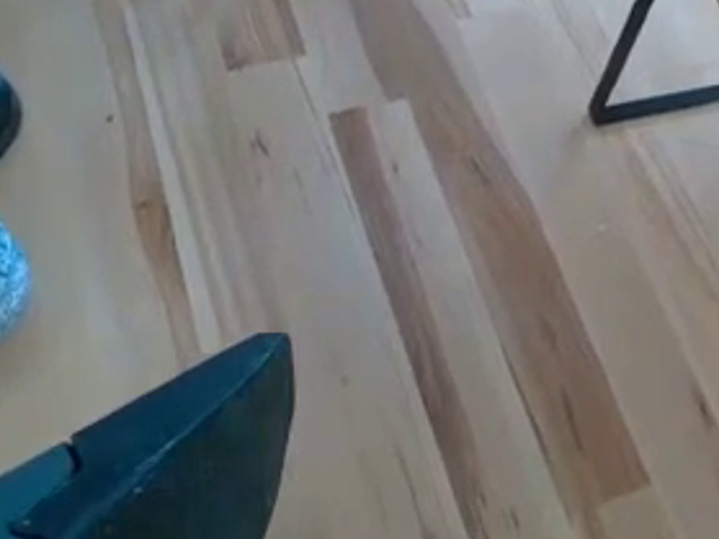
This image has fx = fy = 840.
Estimate the extra distance from the camera to the surface at (256, 176) compared with the surface at (552, 524). That's about 6.5 cm.
Please identify which of the surface at (573, 86) and the surface at (173, 529) is nearest the camera. The surface at (173, 529) is nearer.
What's the distance from my viewpoint to the surface at (140, 450)? That's 7.6 cm.
Tell me the distance between the surface at (552, 524) and the surface at (256, 176). They're about 21.7 cm apart.
